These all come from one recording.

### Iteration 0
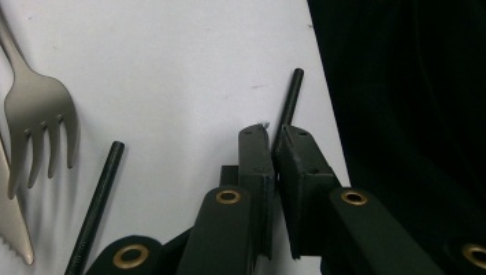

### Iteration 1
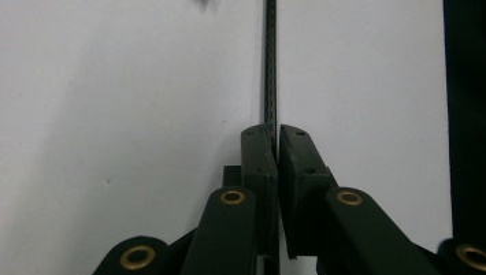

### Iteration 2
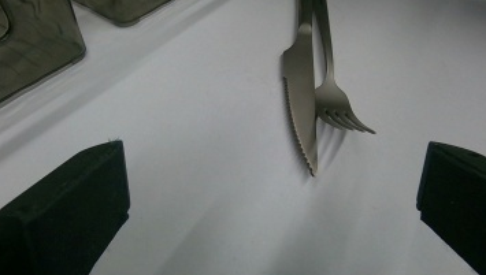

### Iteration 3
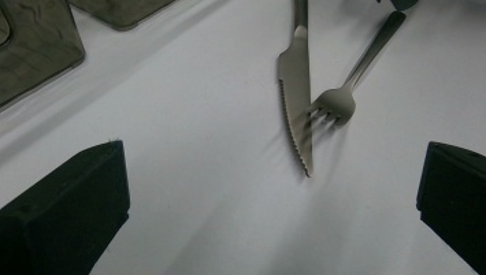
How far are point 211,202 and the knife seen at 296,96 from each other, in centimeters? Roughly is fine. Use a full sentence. The estimated distance from the knife seen at 296,96 to point 211,202 is 9 centimeters.
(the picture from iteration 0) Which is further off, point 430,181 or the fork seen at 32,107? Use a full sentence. Of point 430,181 and the fork seen at 32,107, the more remote from the camera is point 430,181.
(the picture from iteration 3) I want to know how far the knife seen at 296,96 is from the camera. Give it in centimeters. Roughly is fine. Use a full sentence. From where the picture was taken, the knife seen at 296,96 is about 19 centimeters away.
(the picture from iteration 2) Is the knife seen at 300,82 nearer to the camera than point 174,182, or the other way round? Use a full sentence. The nearer to the camera, of point 174,182 and the knife seen at 300,82, is point 174,182.
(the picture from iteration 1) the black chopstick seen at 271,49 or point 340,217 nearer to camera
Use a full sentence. For the black chopstick seen at 271,49 versus point 340,217, closer to the camera is point 340,217.
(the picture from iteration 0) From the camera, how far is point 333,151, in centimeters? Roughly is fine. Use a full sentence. Point 333,151 is at a depth of 12 centimeters.
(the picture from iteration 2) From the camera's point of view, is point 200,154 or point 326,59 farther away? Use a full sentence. Between point 326,59 and point 200,154, the one lying at greater depth is point 326,59.
